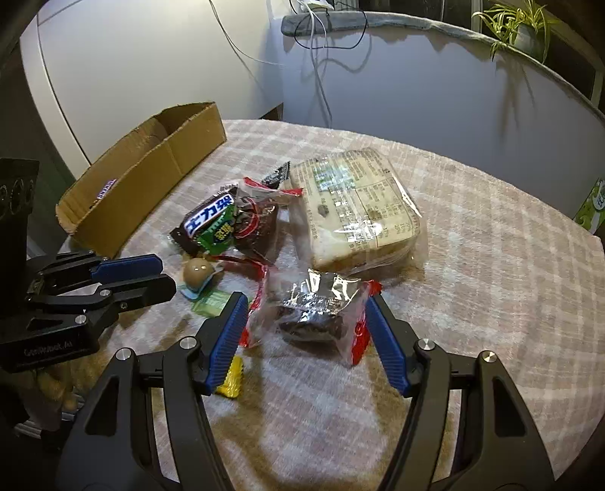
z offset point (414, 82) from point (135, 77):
19.5 cm
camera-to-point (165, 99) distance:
35.6 cm
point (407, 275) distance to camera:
15.7 cm
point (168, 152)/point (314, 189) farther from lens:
point (168, 152)
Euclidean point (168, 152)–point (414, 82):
59.8 cm
